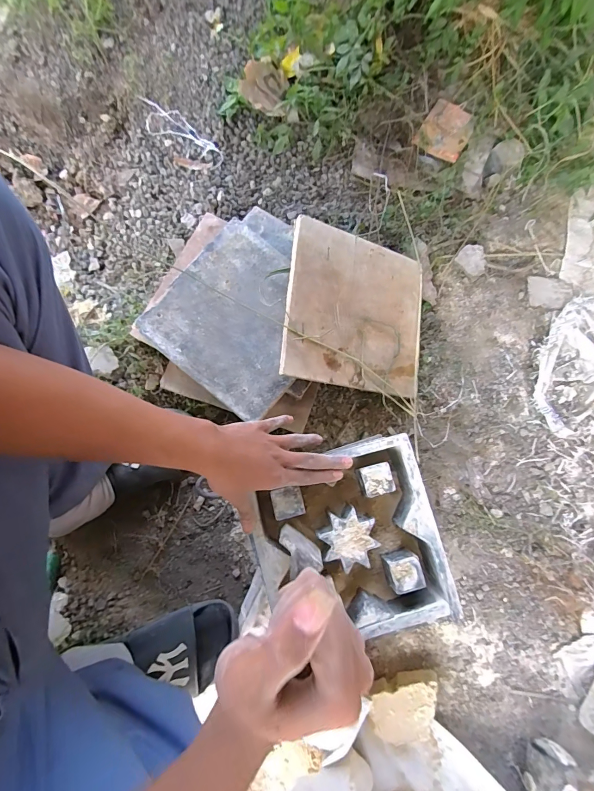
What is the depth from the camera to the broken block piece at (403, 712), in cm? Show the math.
Opposite edges: (403, 671), (403, 745)
Physical size across the line of sight ≈ 10.8 cm
Apparent size = 745 - 671 = 74 px
Focal length ≈ 360 px
Distance = focal length × physical size / apparent size = 360 × 10.8 / 74 = 52.5 cm
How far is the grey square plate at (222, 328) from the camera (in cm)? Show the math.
Opposite edges: (291, 229), (181, 370)
Physical size across the line of sight ≈ 28.3 cm
Apparent size = √((291 - 181)² + (370 - 229)²) = 179 px
Distance = focal length × physical size / apparent size = 360 × 28.3 / 179 = 56.9 cm
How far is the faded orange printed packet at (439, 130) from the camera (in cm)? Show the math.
Opposite edges: (459, 106), (429, 155)
Physical size across the line of sight ≈ 10.5 cm
Apparent size = √((459 - 429)² + (155 - 106)²) = 57 px
Distance = focal length × physical size / apparent size = 360 × 10.5 / 57 = 66.3 cm
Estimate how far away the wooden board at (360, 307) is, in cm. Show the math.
Opposite edges: (346, 231), (347, 388)
Physical size across the line of sight ≈ 24.8 cm
Apparent size = √((347 - 346)² + (388 - 231)²) = 157 px
Distance = focal length × physical size / apparent size = 360 × 24.8 / 157 = 56.9 cm
